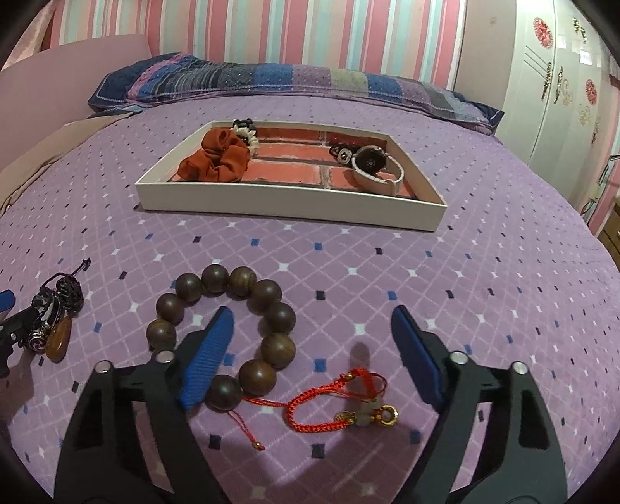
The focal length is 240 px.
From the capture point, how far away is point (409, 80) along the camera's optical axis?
40.53 inches

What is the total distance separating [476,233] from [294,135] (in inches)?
12.97

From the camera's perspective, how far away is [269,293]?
0.466ft

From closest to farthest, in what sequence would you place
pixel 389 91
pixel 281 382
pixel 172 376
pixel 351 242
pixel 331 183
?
pixel 172 376 → pixel 281 382 → pixel 351 242 → pixel 331 183 → pixel 389 91

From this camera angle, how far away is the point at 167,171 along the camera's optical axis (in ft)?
0.855

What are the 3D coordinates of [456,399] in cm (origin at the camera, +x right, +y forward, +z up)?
(4.1, 4.7, -4.3)

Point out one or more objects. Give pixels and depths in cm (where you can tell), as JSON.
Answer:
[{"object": "bed", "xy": [484, 291], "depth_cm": 17.4}, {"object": "wooden bead bracelet", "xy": [279, 318]}, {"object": "tray", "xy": [287, 198], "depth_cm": 21.1}]

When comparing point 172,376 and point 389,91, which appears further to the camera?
point 389,91

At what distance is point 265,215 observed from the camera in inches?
8.90

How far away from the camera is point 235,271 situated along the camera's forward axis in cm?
15.2

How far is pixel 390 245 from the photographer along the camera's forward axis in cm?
21.1

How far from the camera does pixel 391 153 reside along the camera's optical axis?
1.214ft

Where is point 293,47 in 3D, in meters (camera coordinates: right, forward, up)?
(-0.103, 1.158, 1.300)

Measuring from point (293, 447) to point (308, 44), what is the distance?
1764mm

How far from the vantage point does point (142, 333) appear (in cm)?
12.2

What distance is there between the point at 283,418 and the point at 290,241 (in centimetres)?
13.9

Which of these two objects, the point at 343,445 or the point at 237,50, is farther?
the point at 237,50

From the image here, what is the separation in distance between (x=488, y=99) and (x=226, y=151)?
5.055 ft
